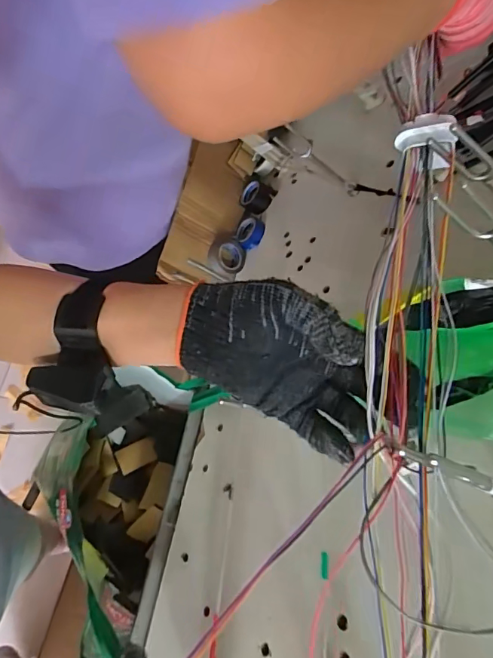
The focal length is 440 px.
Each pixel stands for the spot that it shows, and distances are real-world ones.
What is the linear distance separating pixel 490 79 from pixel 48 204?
52.1 cm

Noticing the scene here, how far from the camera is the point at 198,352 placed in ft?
0.983

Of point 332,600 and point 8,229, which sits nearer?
point 332,600

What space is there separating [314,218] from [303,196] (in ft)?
0.128

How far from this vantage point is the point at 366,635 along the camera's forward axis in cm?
40.1

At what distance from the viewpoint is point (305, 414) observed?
324 millimetres

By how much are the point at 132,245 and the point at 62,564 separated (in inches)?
54.45

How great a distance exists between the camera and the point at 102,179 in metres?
0.489

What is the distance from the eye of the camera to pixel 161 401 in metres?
0.771

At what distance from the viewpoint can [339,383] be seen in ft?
1.052

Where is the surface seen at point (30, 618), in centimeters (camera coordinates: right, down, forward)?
(-67.3, 87.8, 143.3)

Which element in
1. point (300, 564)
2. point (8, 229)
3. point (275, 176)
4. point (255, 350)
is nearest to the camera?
point (255, 350)

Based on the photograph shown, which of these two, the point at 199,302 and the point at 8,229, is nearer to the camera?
the point at 199,302

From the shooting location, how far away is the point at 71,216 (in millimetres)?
523

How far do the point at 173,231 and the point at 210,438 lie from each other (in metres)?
0.300

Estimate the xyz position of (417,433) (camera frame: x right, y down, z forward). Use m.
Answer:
(0.101, 0.060, 0.285)

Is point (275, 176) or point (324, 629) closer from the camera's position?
point (324, 629)

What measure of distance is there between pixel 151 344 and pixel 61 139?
27.9 centimetres

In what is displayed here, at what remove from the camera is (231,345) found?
29.4 centimetres

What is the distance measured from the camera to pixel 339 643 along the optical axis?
0.400 metres

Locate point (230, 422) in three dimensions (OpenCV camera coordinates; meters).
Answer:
(-0.024, 0.118, 0.598)

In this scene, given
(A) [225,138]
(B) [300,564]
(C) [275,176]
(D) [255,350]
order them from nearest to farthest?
(A) [225,138], (D) [255,350], (B) [300,564], (C) [275,176]

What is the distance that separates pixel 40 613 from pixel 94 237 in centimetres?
138.6
